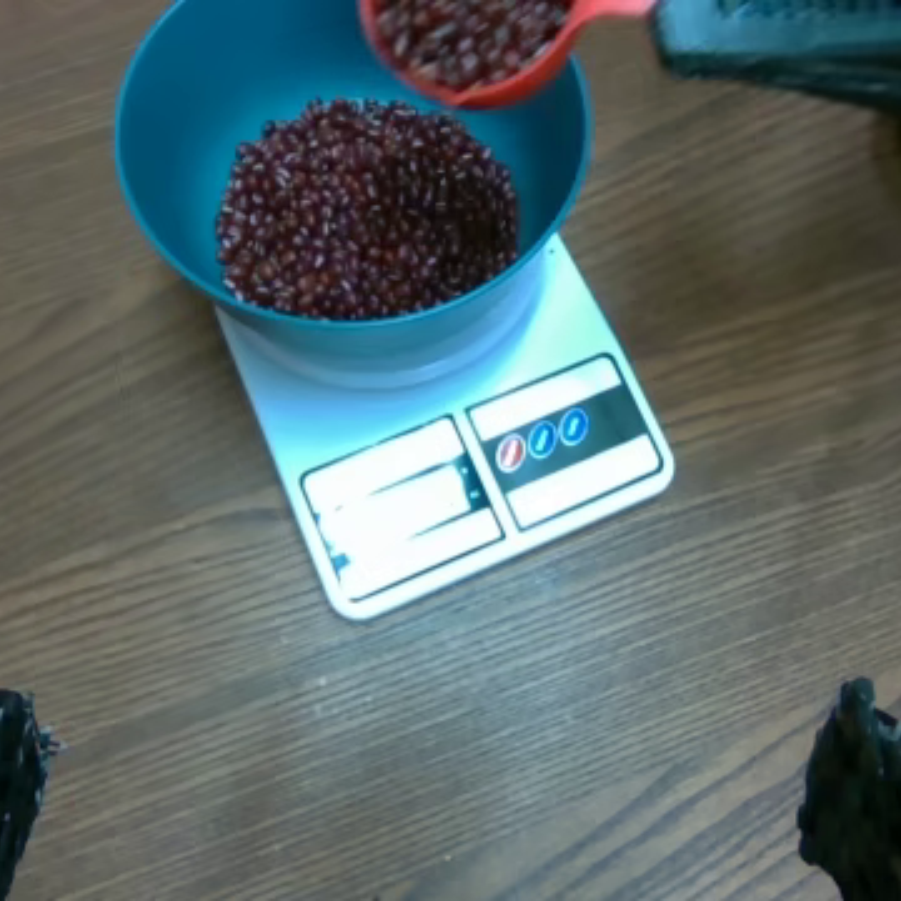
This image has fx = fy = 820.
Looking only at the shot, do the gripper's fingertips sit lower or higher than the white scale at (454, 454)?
Lower
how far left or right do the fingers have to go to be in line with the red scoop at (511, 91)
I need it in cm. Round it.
Right by 2 centimeters
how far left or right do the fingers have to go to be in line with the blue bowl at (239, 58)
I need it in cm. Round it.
Left by 8 centimeters
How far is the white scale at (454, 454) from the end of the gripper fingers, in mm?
238 millimeters
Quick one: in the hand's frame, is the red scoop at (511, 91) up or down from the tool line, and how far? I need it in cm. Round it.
Up by 6 centimeters
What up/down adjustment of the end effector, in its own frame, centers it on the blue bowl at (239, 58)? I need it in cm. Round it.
Up by 7 centimeters
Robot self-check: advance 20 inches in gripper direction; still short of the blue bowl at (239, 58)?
No
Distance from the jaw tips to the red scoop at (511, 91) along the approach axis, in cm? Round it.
18 centimeters
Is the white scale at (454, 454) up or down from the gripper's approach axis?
Down
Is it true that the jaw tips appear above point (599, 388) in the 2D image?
No
